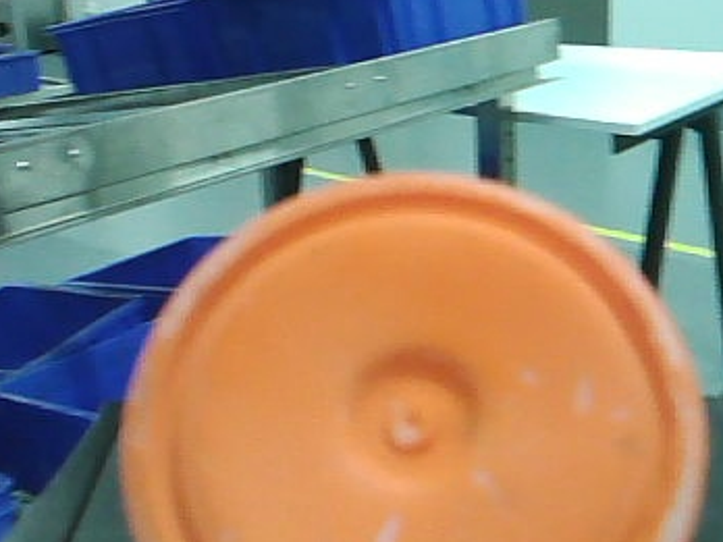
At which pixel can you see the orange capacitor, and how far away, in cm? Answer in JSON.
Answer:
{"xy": [412, 441], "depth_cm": 8.6}

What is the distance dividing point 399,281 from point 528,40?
4.576ft

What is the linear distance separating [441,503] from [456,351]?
0.01m

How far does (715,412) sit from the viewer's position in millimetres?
103

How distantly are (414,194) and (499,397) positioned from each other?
1.9 centimetres

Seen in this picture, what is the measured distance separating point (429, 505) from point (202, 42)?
144.8 centimetres

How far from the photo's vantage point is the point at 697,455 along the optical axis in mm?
83

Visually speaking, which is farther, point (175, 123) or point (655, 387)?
point (175, 123)

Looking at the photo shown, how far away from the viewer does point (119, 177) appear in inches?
38.49

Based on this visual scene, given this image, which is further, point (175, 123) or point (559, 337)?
point (175, 123)

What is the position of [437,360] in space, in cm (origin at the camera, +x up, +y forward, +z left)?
(-0.8, 8.9, -0.6)

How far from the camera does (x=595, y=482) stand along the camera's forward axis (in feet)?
0.27

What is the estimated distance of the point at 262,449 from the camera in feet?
0.28

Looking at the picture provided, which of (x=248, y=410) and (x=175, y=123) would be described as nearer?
(x=248, y=410)

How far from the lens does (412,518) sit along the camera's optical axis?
0.08 meters

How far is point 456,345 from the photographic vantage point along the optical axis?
0.09 metres

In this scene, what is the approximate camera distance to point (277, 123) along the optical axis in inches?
42.51

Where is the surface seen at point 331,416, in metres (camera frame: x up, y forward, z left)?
(-0.012, 0.086, 0.002)
